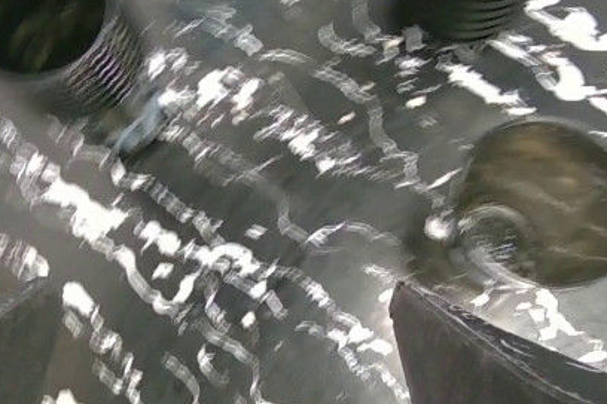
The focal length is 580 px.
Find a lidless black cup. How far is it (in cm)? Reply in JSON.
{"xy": [48, 24], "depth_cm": 35.9}
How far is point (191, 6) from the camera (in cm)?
45.0
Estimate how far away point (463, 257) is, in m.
0.37
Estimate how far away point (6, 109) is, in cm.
45.3
